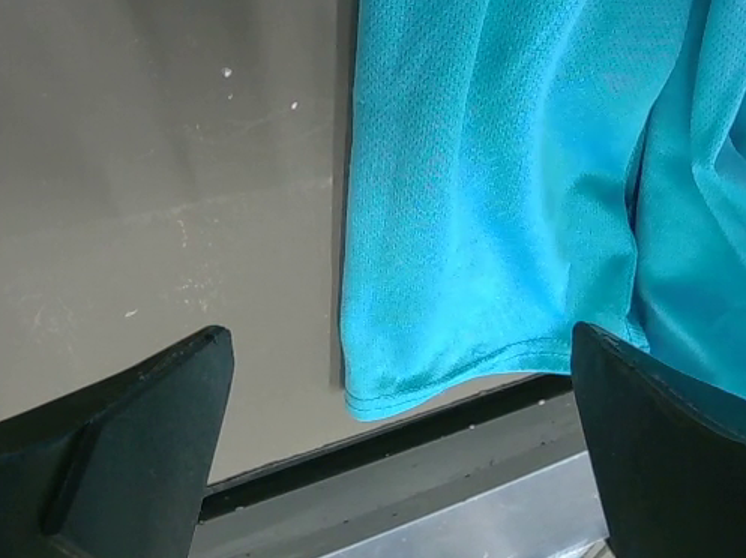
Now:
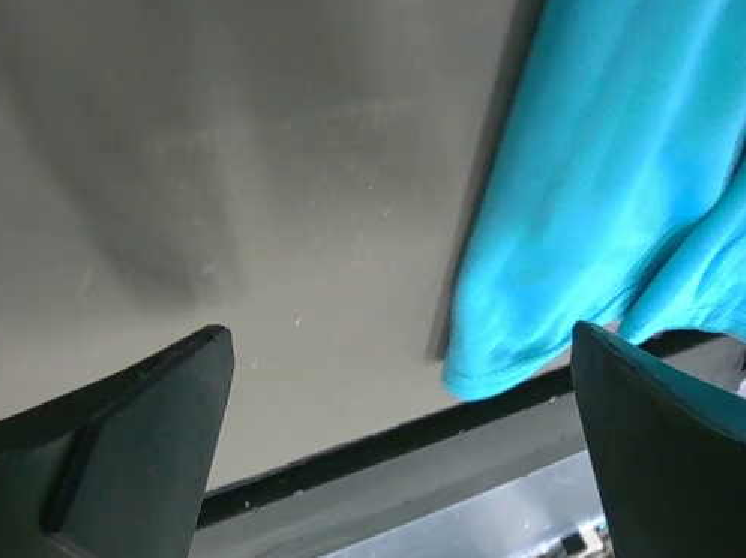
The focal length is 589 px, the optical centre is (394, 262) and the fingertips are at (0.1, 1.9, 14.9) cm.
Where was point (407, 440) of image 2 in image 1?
[336, 461]
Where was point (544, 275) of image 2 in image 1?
[406, 316]
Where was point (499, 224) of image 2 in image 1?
[357, 276]
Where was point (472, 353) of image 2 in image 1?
[361, 378]
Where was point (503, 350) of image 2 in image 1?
[389, 378]
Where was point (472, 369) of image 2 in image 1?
[363, 392]
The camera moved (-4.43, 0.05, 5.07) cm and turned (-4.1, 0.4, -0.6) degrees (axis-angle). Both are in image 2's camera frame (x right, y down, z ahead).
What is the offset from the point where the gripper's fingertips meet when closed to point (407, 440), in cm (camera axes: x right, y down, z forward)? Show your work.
Match in image 1: (336, 461)
Lens distortion: small
Without the rotation = (336, 461) rotated by (4.1, -0.4, 0.6) degrees = (331, 415)
Parallax in x = 331 − 407 = -76 px
Pixels from centre = 331 − 394 = -63 px
Depth = (focal length × move right − pixels from centre × move ahead) / parallax = (589 × (-4.43) − (-63) × 5.07) / (-76) = (-2609.27 − (-319.41)) / (-76) = -2289.86 / (-76) = 30.1 cm
Right of the camera = (x − centre x) × depth / focal length = (407 − 394) × 30.1 / 589 = 0.7 cm
Down from the camera = (y − centre y) × depth / focal length = (440 − 262) × 30.1 / 589 = 9.1 cm
Offset = (right, down, depth) − fingertips = (0.7, 9.1, 30.1) − (0.1, 1.9, 14.9) = (0.6, 7.2, 15.2) cm
Between the fingers? no
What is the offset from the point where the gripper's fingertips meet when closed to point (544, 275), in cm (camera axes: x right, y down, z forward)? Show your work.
Match in image 1: (406, 316)
Lens distortion: small
Without the rotation = (406, 316) rotated by (4.1, -0.4, 0.6) degrees = (402, 274)
Parallax in x = 402 − 544 = -142 px
Pixels from centre = 402 − 394 = 8 px
Depth = (focal length × move right − pixels from centre × move ahead) / parallax = (589 × (-4.43) − 8 × 5.07) / (-142) = (-2609.27 − 40.56) / (-142) = -2649.83 / (-142) = 18.7 cm
Right of the camera = (x − centre x) × depth / focal length = (544 − 394) × 18.7 / 589 = 4.8 cm
Down from the camera = (y − centre y) × depth / focal length = (275 − 262) × 18.7 / 589 = 0.4 cm
Offset = (right, down, depth) − fingertips = (4.8, 0.4, 18.7) − (0.1, 1.9, 14.9) = (4.7, -1.5, 3.8) cm
Between the fingers? no
